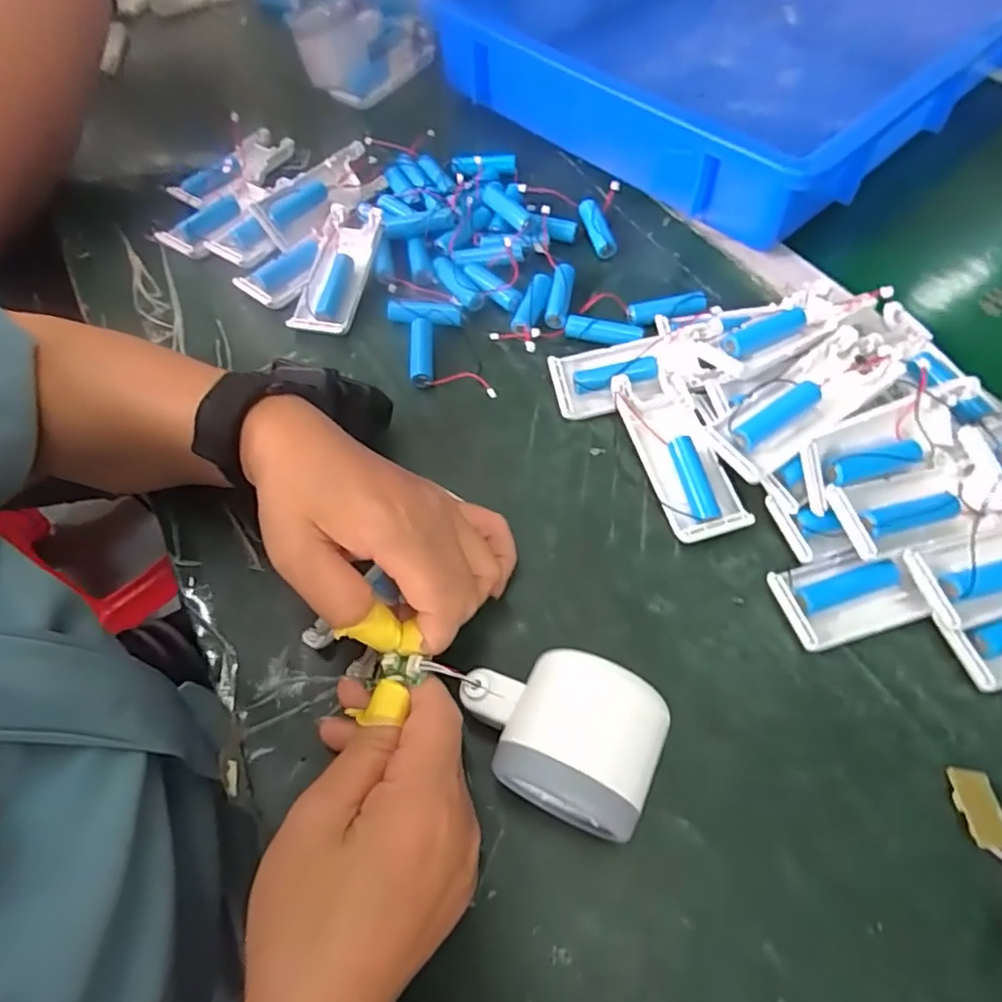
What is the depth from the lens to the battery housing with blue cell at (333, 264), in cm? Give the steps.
Edges: (368, 208), (317, 333)
Real size across the view ≈ 9.5 cm
Size in pixels = √((368 − 317)² + (333 − 208)²) = 135 px
Focal length ≈ 630 px
Depth = focal length × real size ÷ size in pixels = 630 × 9.5 ÷ 135 = 44.3 cm
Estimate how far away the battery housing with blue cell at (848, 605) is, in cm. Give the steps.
Edges: (784, 615), (910, 576)
Real size across the view ≈ 6.3 cm
Size in pixels = √((910 − 784)² + (615 − 576)²) = 132 px
Depth = focal length × real size ÷ size in pixels = 630 × 6.3 ÷ 132 = 30.1 cm
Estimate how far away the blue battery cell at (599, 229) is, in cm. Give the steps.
Edges: (584, 199), (611, 258)
Real size across the view ≈ 4.7 cm
Size in pixels = √((611 − 584)² + (258 − 199)²) = 65 px
Depth = focal length × real size ÷ size in pixels = 630 × 4.7 ÷ 65 = 45.6 cm
